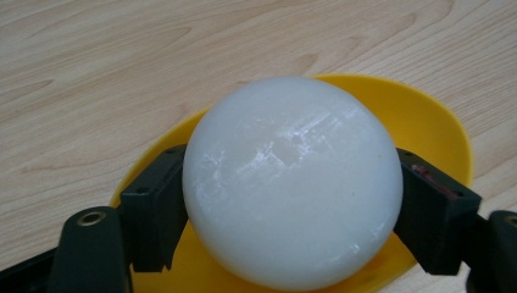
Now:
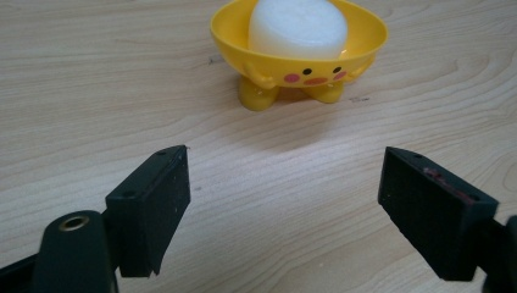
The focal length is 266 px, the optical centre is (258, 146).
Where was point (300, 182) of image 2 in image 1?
out of view
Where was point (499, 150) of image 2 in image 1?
out of view
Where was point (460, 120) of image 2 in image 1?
out of view
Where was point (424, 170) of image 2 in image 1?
on the gripper
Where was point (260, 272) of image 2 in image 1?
out of view
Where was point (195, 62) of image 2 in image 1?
hidden
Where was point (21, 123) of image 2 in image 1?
out of view
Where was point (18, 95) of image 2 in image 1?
out of view
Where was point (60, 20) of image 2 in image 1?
out of view
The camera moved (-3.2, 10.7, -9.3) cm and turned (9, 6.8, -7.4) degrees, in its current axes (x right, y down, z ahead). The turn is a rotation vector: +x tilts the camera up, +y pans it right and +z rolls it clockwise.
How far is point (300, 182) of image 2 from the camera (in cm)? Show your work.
In image 1: out of view, so can't triangulate
Estimated depth ≈ 17.9 cm
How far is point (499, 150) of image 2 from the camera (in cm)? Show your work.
In image 1: out of view, so can't triangulate
Estimated depth ≈ 22.3 cm
